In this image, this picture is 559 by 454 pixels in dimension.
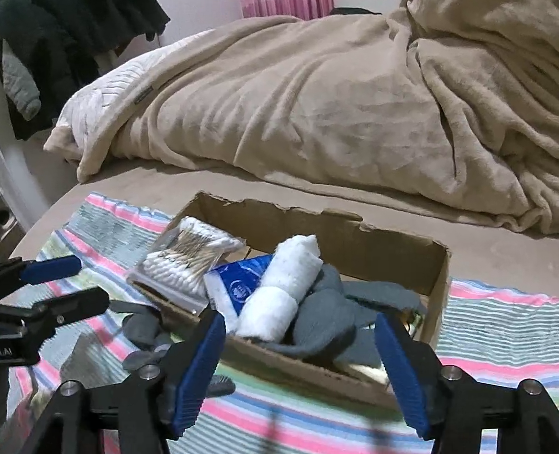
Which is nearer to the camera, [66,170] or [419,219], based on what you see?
[419,219]

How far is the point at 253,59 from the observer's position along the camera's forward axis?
49.0 cm

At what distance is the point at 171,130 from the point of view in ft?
1.624

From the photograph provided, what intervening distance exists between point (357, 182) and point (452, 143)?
0.145 m

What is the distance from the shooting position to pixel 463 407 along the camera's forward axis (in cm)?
5.5

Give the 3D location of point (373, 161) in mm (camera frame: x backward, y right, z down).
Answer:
(-366, 122, -86)

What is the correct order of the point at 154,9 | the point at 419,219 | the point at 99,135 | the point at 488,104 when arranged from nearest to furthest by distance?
the point at 488,104 < the point at 419,219 < the point at 99,135 < the point at 154,9

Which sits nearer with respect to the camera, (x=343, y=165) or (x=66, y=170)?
(x=343, y=165)

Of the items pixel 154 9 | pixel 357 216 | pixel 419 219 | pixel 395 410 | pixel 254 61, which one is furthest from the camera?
pixel 154 9

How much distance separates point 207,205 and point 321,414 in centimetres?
23.2

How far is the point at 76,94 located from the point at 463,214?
2.816 ft

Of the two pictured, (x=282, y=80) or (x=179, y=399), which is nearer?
(x=179, y=399)

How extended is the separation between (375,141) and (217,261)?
24.6 centimetres

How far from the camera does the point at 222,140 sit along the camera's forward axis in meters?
0.461

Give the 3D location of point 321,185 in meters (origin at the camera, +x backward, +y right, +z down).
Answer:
(-0.429, 0.061, -0.061)

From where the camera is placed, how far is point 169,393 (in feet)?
0.233

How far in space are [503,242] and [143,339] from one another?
431 mm

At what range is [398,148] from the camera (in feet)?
1.110

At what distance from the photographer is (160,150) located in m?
0.524

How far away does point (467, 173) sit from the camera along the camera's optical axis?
30.4 centimetres

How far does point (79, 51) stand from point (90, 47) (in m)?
0.061

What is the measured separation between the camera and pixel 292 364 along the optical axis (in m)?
0.164

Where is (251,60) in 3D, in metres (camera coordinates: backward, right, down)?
(-0.489, -0.057, -0.313)
